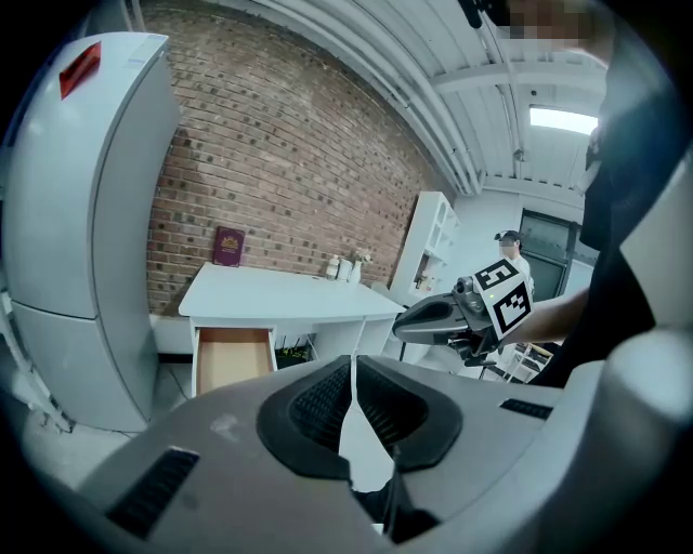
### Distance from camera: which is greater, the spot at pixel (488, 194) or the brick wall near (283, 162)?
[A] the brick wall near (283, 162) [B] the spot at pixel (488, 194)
[B]

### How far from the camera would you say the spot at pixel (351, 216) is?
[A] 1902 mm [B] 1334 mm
[B]

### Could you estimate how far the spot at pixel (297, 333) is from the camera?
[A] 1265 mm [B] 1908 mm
[A]

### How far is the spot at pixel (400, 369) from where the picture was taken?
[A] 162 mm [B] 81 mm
[B]

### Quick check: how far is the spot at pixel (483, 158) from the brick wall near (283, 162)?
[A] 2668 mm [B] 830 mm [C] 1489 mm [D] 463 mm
[A]

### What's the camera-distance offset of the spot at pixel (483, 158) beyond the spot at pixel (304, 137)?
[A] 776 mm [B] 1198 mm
[A]

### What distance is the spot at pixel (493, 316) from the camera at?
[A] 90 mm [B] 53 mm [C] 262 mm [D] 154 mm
[D]

